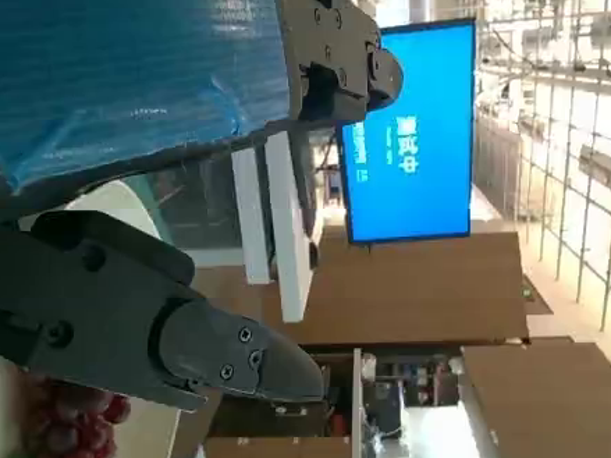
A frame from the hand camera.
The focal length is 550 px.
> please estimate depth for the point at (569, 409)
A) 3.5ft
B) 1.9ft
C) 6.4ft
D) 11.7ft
D
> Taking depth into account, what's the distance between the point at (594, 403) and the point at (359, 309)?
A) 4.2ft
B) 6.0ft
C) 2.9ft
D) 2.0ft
B
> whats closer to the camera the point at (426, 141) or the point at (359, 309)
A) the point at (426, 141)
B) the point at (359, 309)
A
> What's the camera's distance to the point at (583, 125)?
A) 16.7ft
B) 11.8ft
A
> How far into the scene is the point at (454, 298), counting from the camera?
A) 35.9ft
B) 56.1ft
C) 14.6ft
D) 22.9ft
C
